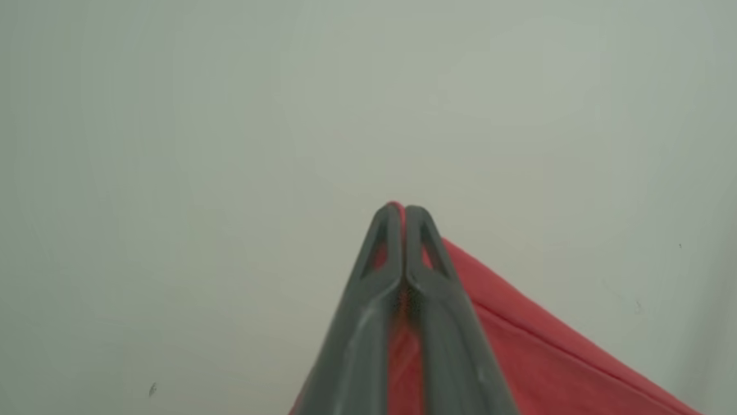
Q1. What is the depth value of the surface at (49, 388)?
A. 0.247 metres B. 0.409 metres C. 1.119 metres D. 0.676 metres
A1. A

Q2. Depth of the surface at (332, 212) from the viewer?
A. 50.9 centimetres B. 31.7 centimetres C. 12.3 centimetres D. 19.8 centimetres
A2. B

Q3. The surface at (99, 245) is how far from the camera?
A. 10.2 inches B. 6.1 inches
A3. A

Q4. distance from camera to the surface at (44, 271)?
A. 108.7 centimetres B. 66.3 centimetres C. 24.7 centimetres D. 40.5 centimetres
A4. C

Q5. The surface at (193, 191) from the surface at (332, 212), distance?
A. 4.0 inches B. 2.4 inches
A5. A

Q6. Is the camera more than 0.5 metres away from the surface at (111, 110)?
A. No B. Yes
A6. A

